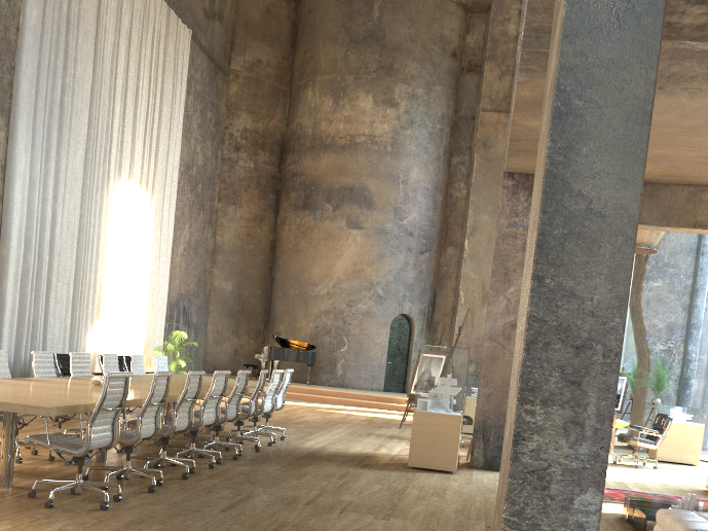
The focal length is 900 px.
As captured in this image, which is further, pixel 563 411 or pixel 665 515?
pixel 665 515

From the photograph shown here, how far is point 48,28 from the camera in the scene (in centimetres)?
1605

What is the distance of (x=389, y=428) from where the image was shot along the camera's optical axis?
16868mm

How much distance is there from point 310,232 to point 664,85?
18.7 metres

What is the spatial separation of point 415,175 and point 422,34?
3.83 m

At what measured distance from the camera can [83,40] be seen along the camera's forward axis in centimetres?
1742

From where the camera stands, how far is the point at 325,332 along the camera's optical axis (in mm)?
25729

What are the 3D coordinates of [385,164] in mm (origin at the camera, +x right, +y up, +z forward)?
(886, 2762, 26120)

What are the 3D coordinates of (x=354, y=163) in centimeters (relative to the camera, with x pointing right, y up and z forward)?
(0, 279, 2612)

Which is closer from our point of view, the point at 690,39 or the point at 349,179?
the point at 690,39

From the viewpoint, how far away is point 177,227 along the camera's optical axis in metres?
23.4

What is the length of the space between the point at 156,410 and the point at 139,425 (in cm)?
48

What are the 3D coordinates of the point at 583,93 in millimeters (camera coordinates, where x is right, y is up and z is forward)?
(1037, 763, 4304)

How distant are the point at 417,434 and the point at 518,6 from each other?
1143cm

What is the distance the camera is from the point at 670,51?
7269mm

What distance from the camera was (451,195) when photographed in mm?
27619

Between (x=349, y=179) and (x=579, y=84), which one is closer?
(x=579, y=84)

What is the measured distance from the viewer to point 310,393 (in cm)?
2340

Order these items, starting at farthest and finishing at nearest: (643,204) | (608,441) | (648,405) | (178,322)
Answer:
(178,322) > (648,405) > (643,204) > (608,441)

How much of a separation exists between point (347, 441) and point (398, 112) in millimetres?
14592

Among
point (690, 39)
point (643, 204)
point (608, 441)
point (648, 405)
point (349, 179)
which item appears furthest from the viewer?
point (349, 179)

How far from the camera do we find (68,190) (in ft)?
55.9

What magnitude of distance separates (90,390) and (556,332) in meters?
5.19
